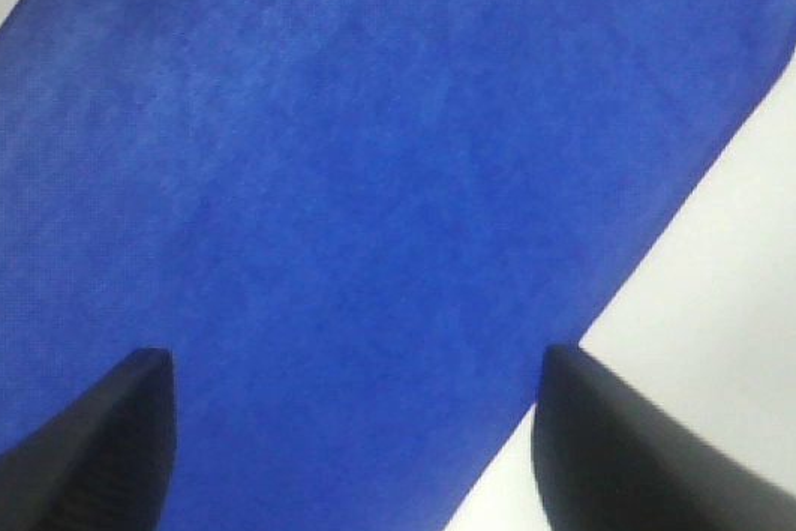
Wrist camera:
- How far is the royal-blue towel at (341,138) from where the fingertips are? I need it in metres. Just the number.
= 0.244
